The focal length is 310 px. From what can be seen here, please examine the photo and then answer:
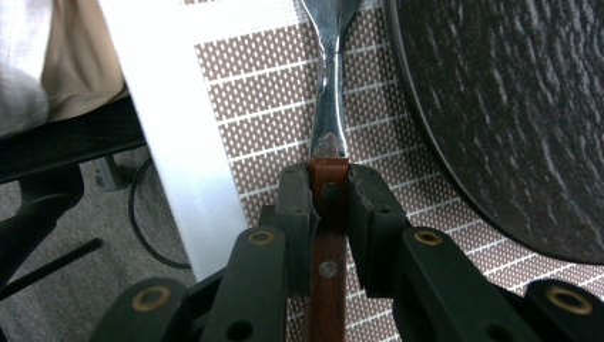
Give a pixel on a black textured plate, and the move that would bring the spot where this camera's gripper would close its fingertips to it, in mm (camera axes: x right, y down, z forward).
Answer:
(513, 107), offset (64, -28, -7)

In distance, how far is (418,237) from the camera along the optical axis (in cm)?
6.9

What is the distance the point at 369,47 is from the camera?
10.5 centimetres

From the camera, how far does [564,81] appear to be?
0.11 metres

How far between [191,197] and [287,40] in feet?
0.20

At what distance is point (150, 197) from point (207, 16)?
64.6cm

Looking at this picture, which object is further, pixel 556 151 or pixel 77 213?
pixel 77 213

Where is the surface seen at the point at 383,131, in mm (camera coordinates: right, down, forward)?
(30, -14, 112)

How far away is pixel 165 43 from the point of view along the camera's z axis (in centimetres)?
9.3

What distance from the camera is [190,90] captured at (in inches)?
3.80

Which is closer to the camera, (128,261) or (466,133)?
(466,133)

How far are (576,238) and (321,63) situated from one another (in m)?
0.11

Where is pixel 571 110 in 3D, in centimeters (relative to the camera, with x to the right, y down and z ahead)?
(10.0, -2.2, 11.4)

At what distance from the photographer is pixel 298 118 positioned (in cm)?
10.5

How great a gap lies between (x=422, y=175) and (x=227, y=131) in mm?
74

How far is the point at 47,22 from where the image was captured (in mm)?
155

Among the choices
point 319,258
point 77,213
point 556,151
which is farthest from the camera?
point 77,213

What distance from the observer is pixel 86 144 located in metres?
0.27

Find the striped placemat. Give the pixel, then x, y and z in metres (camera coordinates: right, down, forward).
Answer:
(264, 107), at (-0.012, -0.021, 0.102)
